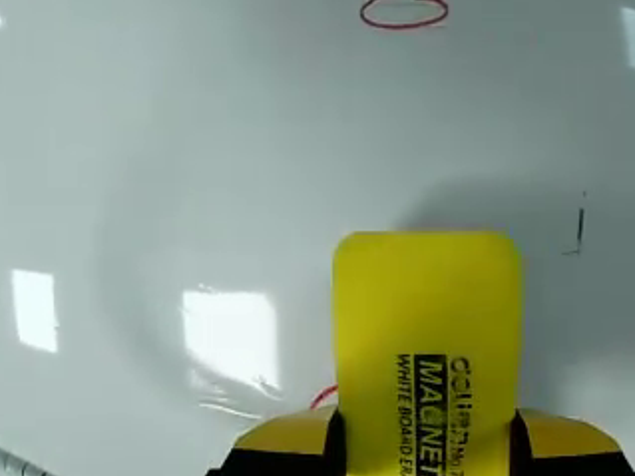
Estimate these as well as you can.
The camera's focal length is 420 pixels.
what depth is the point at 363,106 at
Reply in plain English.
Answer: 155 millimeters.
Find which of the point at 628,371 and the point at 301,28 lies farther from the camera. Reply in plain English.
Answer: The point at 301,28 is more distant.
How far back is the point at 152,168 relative to the point at 450,271, as seen by the camera? Reply in plain English.
Answer: Roughly 89 millimeters farther from the camera.
The point at 217,289 is how far from the camera? Reply in plain English.
Answer: The camera is 171 millimeters from the point at 217,289.
